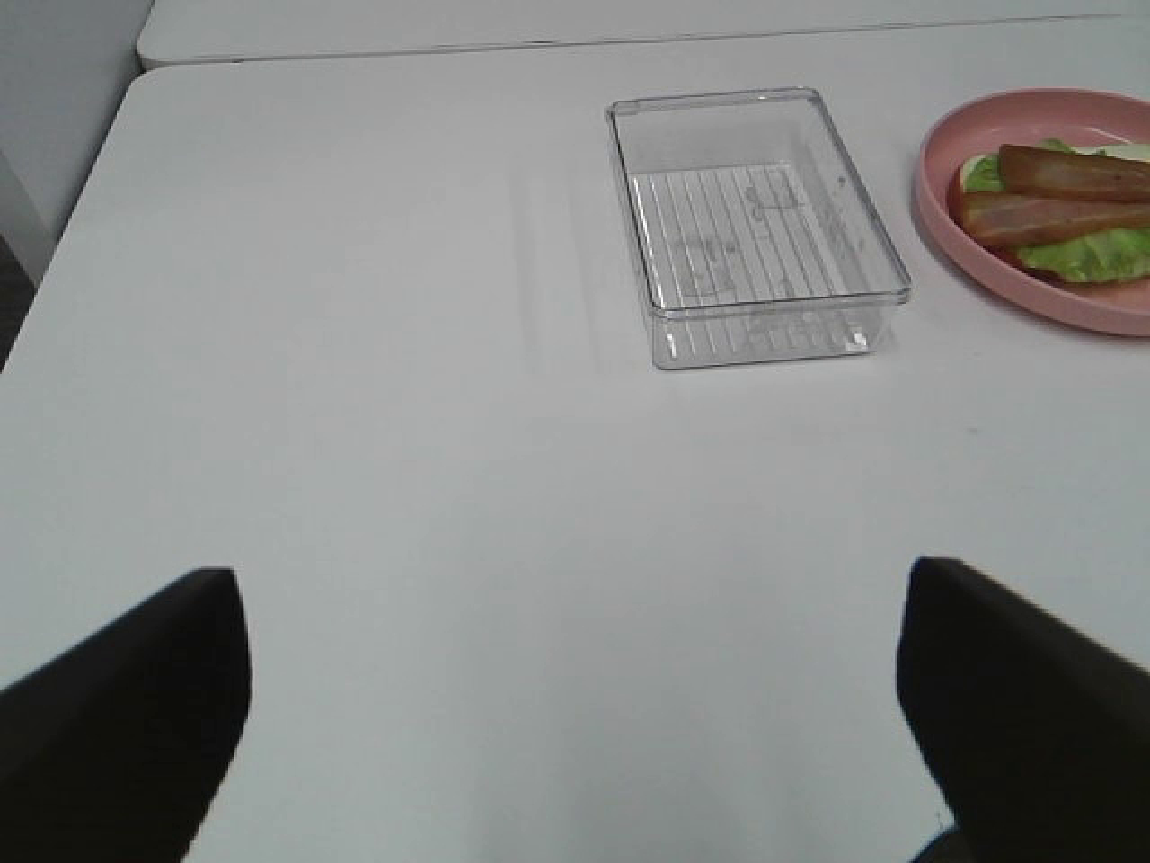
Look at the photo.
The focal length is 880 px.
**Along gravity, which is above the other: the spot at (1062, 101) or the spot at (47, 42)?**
the spot at (47, 42)

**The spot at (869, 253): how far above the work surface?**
around 32mm

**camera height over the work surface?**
around 357mm

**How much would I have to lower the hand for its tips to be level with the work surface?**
around 244mm

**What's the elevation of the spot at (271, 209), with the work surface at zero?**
around 0mm

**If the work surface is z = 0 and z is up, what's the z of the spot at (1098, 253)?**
around 25mm

